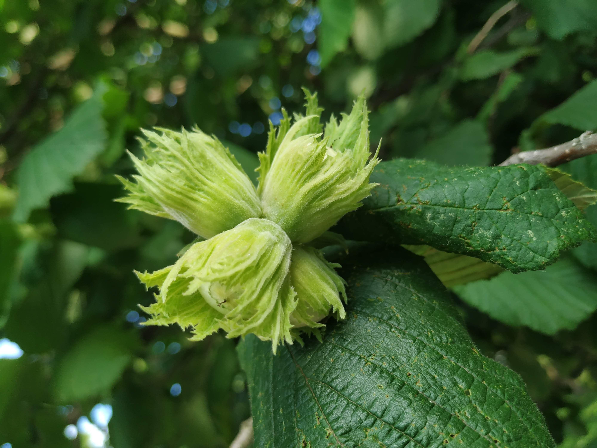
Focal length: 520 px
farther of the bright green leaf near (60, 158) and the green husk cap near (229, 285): The bright green leaf
